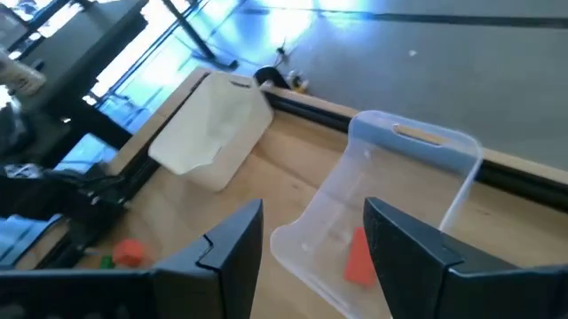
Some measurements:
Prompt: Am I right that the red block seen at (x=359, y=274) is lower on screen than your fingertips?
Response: Yes.

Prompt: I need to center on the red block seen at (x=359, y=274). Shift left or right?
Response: For the red block seen at (x=359, y=274), it's right.

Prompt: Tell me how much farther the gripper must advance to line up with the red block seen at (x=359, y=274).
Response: Still 161 mm.

